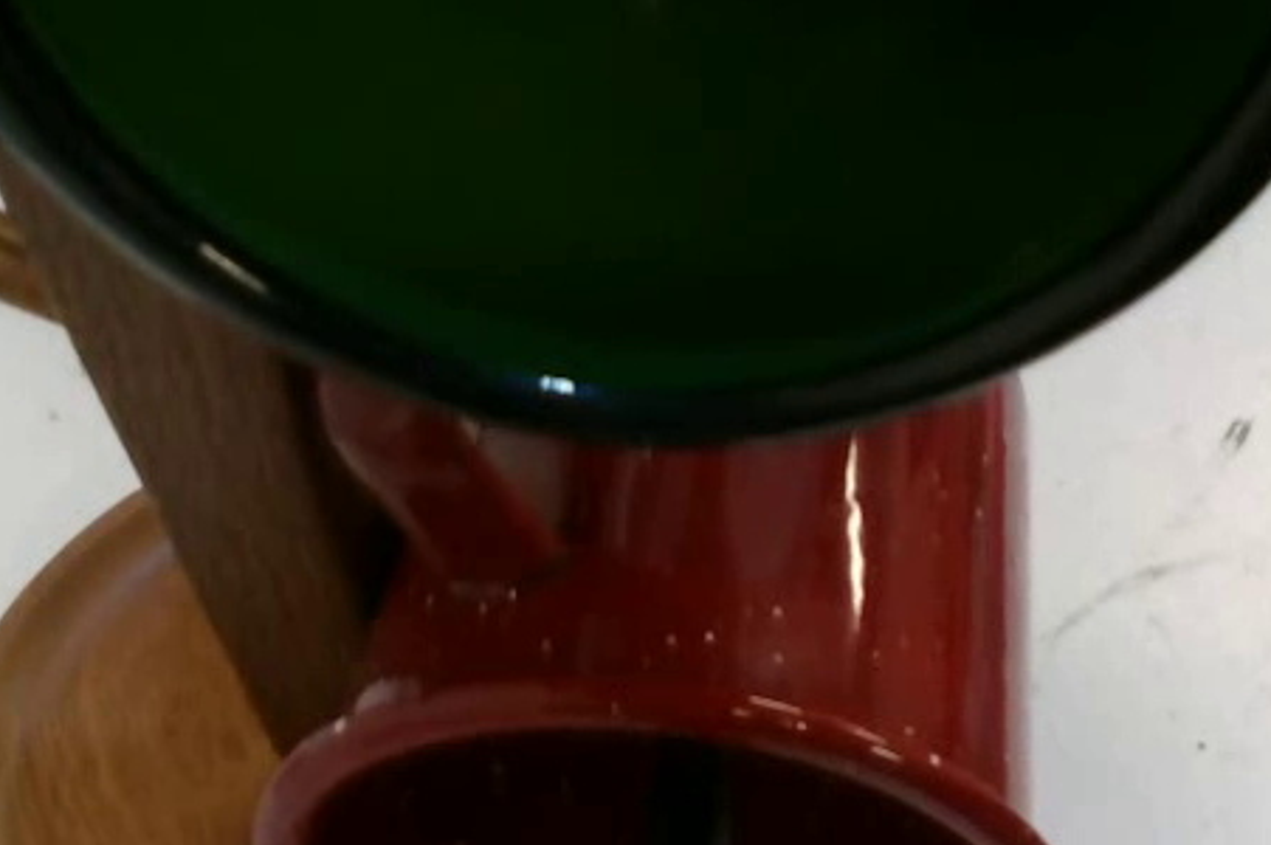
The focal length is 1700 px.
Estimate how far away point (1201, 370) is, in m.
0.368
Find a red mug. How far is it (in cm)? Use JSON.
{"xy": [801, 604], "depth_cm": 18.6}
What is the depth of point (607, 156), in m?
0.132
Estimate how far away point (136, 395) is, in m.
0.181
